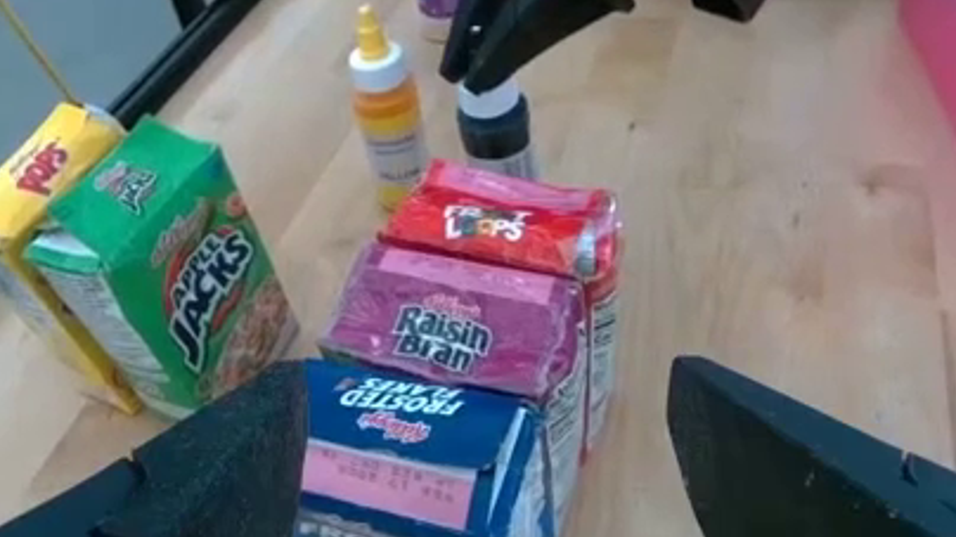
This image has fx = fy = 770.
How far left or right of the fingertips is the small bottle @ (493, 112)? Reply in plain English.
The left/right displacement of the small bottle @ (493, 112) relative to the tool tip is 1.0in to the right.
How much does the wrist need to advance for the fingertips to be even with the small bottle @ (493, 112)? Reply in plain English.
The axial distance from the jaws to the small bottle @ (493, 112) is 9.9in.
